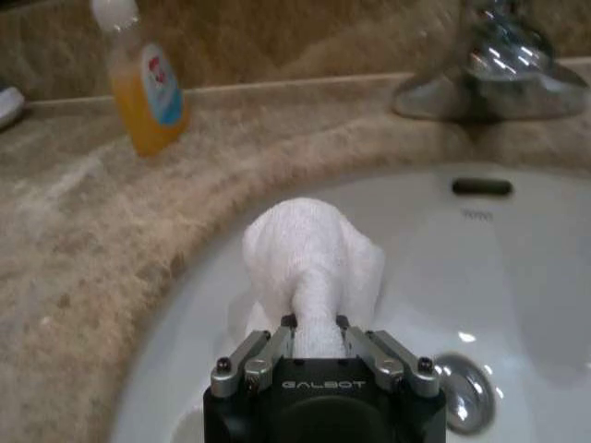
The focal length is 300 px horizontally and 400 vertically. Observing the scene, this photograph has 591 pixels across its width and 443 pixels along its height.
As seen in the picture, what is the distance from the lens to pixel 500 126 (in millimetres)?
240

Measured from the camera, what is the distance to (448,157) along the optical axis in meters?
0.240

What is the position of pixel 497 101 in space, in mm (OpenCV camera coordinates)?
(158, -76, 235)

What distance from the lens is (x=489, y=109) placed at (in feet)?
0.783

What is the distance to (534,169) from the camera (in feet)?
0.732

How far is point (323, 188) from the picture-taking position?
0.909 ft

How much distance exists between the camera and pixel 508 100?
0.232m

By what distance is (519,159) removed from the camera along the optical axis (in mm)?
225

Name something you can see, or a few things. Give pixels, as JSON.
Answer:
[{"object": "basin", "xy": [517, 278]}, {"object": "towel", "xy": [312, 262]}]

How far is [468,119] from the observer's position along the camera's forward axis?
9.69 inches
